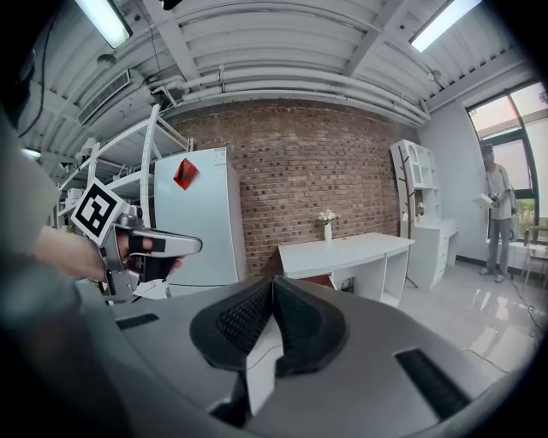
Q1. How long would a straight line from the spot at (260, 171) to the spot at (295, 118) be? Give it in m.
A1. 0.80 meters.

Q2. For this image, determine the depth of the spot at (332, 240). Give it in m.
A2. 1.30 meters.

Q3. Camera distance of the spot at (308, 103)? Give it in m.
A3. 1.33 meters.

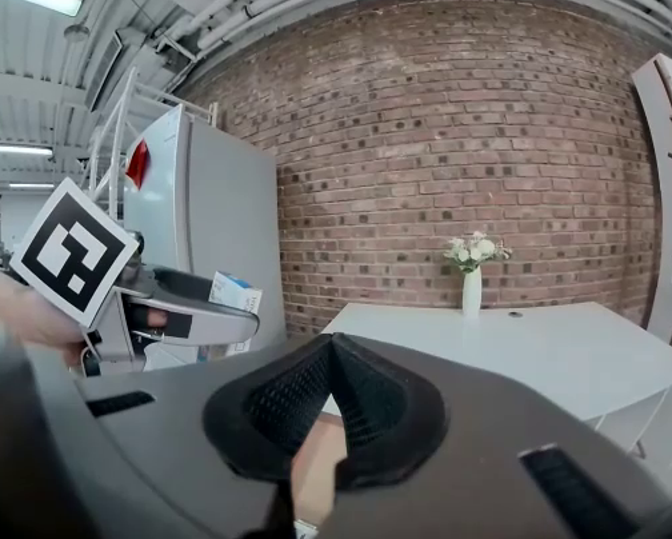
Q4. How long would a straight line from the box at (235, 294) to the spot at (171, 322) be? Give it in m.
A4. 0.06 meters.

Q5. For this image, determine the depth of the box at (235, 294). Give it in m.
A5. 0.18 meters.

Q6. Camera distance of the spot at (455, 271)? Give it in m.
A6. 0.78 meters.

